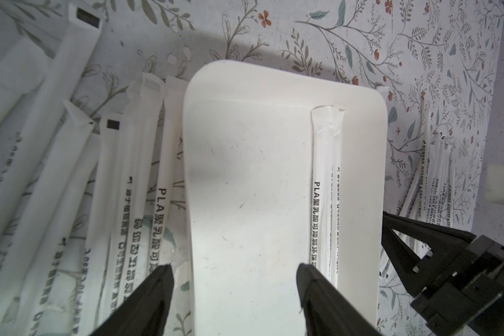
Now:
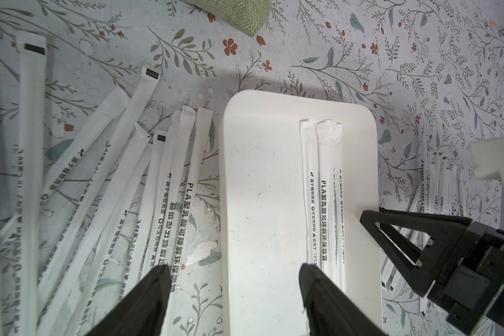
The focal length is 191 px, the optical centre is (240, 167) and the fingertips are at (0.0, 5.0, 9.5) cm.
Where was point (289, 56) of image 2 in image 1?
[293, 8]
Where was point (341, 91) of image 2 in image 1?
[352, 60]
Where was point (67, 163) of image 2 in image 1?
out of view
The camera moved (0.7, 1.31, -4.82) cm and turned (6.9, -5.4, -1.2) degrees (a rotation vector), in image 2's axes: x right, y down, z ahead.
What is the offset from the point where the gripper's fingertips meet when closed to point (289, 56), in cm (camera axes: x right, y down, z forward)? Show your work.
Match in image 1: (293, 8)
Lens distortion: small
Without the rotation = (293, 8) rotated by (-6.9, 5.4, 1.2) degrees = (310, 41)
Parallax in x = 310 - 289 = 21 px
Pixels from centre = 310 - 240 = 70 px
Depth = (focal length * move right - pixels from centre * move ahead) / parallax = (191 * 0.7 - 70 * (-4.82)) / 21 = (133.7 - (-337.4)) / 21 = 471.1 / 21 = 22.4 cm
Right of the camera ≈ 5.8 cm
Down from the camera ≈ -12.2 cm
Offset = (right, down, depth) - fingertips = (5.8, -12.2, 22.4) - (0.0, 5.0, 9.5) = (5.8, -17.2, 12.9) cm
Would the fingertips close on that exact spot? no
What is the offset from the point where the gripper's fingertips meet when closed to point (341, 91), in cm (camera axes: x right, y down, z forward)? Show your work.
Match in image 1: (352, 60)
Lens distortion: small
Without the rotation = (352, 60) rotated by (-6.9, 5.4, 1.2) degrees = (372, 86)
Parallax in x = 372 - 341 = 31 px
Pixels from centre = 372 - 240 = 132 px
Depth = (focal length * move right - pixels from centre * move ahead) / parallax = (191 * 0.7 - 132 * (-4.82)) / 31 = (133.7 - (-636.24)) / 31 = 769.94 / 31 = 24.8 cm
Right of the camera ≈ 13.3 cm
Down from the camera ≈ -9.3 cm
Offset = (right, down, depth) - fingertips = (13.3, -9.3, 24.8) - (0.0, 5.0, 9.5) = (13.3, -14.3, 15.3) cm
Would the fingertips close on that exact spot? no
